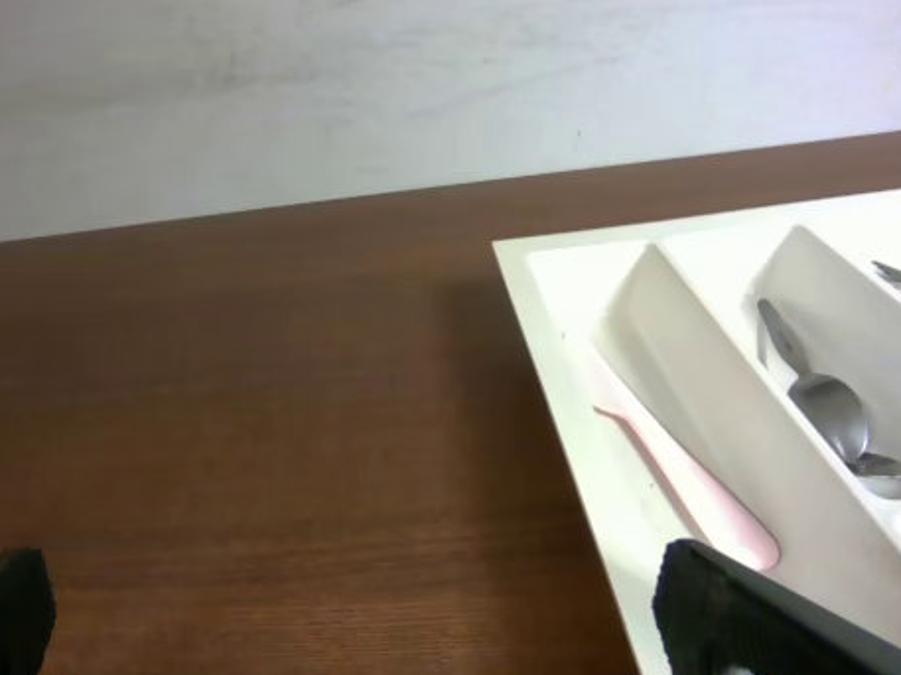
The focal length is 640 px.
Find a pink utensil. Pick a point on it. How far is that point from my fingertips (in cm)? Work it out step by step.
Where the fingertips would meet: pixel (352, 577), depth: about 9.5 cm
Pink utensil: pixel (726, 524), depth: about 27.1 cm
Forward = object depth - fingertip depth = 27.1 - 9.5 = 17.6 cm
Right of the fingertips: about 15.8 cm
Down from the fingertips: about 4.0 cm
Distance = sqrt(forward^2 + right^2 + down^2) = sqrt(17.6^2 + 15.8^2 + 4.0^2) = 24.0 cm
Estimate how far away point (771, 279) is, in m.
0.381
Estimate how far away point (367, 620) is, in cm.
26.2
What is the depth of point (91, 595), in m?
0.291
